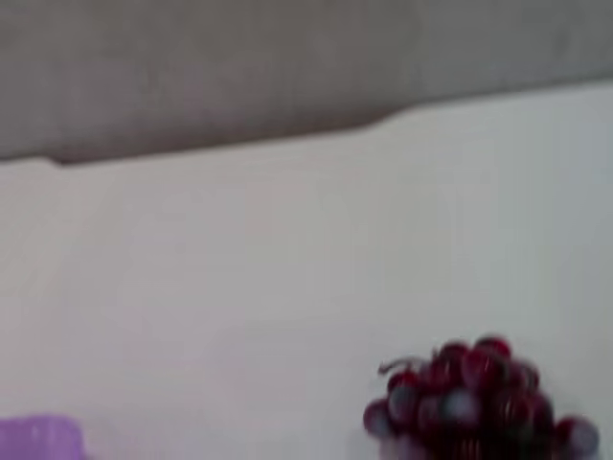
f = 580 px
The spot at <208, 29> lies at roughly 50.5 cm from the camera.
Judging by eye, the spot at <489, 144> is 46.2 cm from the camera.
In the real scene, the spot at <208, 29> and the spot at <241, 113> are separated by 8.8 cm, point to point.
The camera sees the spot at <235, 259> at a depth of 44.0 cm.
Out of the spot at <41, 114> and the spot at <509, 335>, closest to the camera is the spot at <509, 335>.
